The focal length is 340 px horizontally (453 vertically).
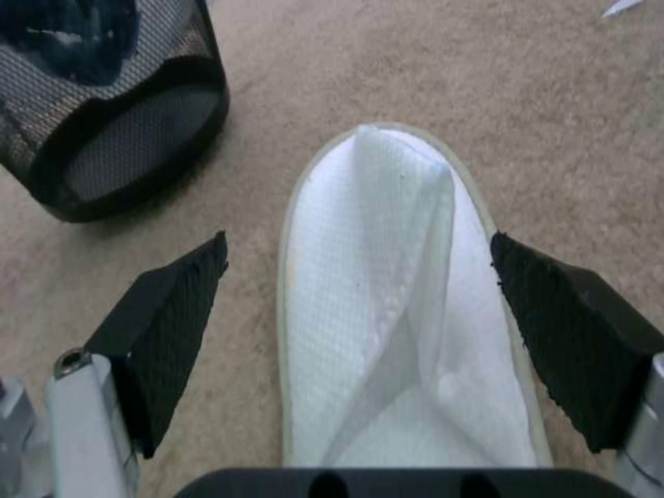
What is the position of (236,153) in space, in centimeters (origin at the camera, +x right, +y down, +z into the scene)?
(-7.8, -5.9, 26.9)

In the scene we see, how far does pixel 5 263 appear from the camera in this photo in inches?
12.21

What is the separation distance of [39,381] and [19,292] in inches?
4.47

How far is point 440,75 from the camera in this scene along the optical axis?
225 millimetres

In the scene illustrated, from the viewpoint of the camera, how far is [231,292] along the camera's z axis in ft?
0.60

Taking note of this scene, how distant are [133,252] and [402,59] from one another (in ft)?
0.76

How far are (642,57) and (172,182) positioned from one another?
319mm

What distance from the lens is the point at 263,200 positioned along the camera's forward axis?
219mm

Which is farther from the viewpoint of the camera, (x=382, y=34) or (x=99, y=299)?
(x=382, y=34)

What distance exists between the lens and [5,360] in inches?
8.86

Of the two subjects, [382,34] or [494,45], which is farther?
[382,34]

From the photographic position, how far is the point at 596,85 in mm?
171

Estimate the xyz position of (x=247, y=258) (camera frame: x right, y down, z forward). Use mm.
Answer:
(-50, 4, 194)

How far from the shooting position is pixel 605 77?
0.17 metres

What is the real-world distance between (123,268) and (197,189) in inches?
2.67

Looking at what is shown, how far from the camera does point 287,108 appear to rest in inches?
10.98

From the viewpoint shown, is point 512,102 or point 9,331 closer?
point 512,102
